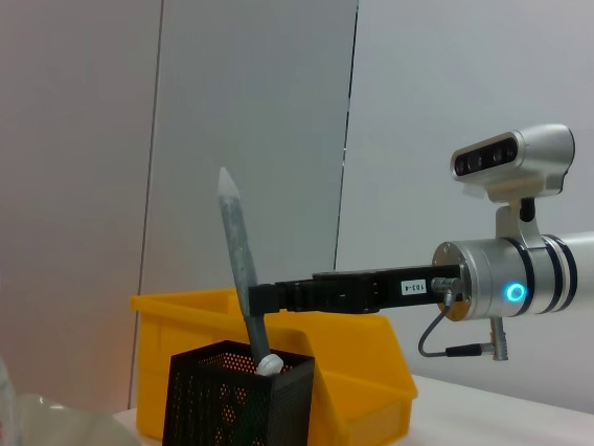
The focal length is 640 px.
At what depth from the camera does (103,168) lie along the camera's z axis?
578mm

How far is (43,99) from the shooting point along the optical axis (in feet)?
1.71

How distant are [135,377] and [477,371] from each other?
0.48 m

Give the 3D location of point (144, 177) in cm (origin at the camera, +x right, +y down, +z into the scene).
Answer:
(-14.9, -4.5, 62.3)

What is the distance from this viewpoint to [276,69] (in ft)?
2.64

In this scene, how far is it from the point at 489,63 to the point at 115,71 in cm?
53.0

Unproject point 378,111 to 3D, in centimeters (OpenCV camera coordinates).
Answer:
(12.1, -16.7, 95.6)

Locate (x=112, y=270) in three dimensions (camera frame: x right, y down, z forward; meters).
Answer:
(-0.174, 0.045, 0.598)

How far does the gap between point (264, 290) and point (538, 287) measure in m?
0.18

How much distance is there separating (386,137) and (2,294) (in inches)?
23.79

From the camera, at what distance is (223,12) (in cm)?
70.6

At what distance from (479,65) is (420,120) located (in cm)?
10.7

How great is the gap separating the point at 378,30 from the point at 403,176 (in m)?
0.22

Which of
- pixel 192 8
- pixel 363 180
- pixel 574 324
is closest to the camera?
pixel 192 8

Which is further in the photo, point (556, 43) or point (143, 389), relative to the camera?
point (556, 43)

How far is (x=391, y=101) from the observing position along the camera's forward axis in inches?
37.26

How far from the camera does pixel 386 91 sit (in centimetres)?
95.1

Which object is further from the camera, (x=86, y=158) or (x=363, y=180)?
(x=363, y=180)

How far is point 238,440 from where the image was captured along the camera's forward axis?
383 millimetres

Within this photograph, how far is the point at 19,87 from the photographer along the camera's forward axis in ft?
1.64

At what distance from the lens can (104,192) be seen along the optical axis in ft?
1.91

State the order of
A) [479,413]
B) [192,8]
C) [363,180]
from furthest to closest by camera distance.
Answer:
[363,180] > [479,413] > [192,8]
